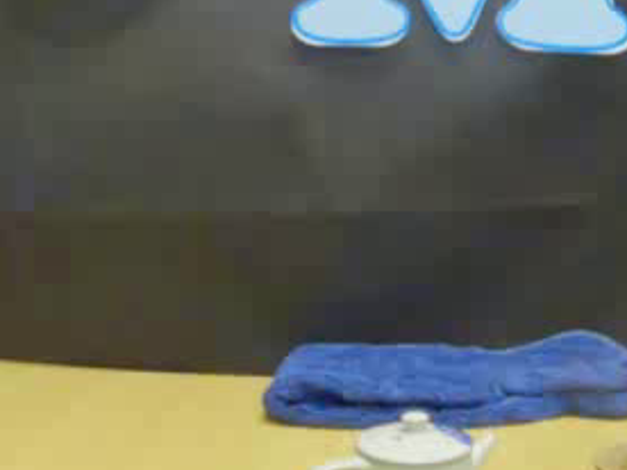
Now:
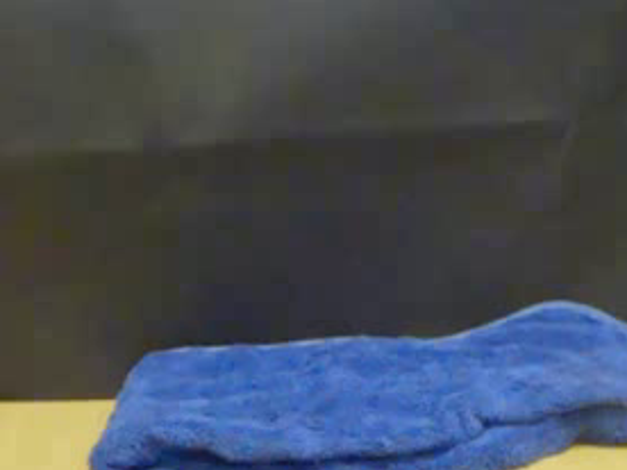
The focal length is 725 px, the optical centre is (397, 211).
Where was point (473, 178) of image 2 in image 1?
[526, 241]
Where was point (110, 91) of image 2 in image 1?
[285, 175]
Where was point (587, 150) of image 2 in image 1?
[610, 224]
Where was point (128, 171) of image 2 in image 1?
[295, 227]
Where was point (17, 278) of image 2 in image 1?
[214, 292]
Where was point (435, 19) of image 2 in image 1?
[503, 132]
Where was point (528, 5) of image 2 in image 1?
[570, 121]
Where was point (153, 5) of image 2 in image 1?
[315, 119]
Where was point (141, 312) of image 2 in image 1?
[296, 319]
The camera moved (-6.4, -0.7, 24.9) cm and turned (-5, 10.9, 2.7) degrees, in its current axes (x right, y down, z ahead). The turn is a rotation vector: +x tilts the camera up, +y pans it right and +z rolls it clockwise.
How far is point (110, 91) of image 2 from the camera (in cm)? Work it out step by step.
Same point in image 1: (285, 175)
Lens distortion: too large to triangulate
Depth by eye ≈ 45.0 cm
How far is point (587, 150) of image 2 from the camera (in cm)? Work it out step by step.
Same point in image 1: (610, 224)
Lens distortion: too large to triangulate
Depth by eye ≈ 54.5 cm
